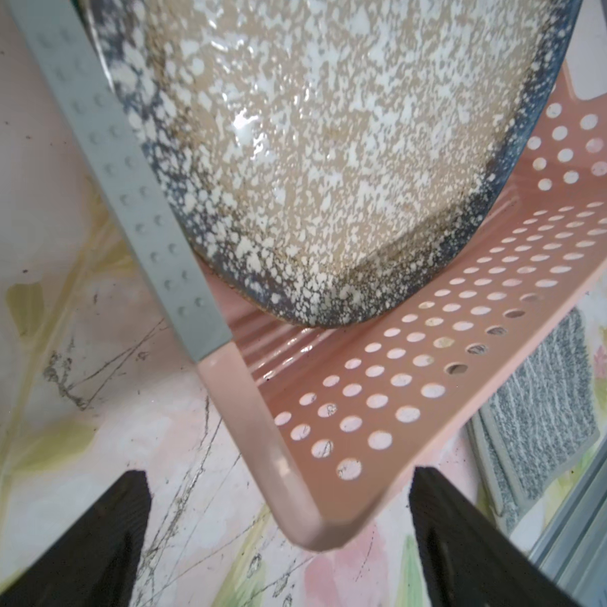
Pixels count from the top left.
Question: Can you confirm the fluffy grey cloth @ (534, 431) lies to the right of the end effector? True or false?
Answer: true

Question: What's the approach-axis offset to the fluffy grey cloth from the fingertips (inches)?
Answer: ~4.9 inches

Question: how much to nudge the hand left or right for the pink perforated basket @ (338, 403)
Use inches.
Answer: 1.0 inches right

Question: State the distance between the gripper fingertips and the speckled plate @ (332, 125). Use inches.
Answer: ~5.0 inches

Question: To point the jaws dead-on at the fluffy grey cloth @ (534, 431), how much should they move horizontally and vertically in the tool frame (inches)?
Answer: 7.6 inches right and 4.5 inches down

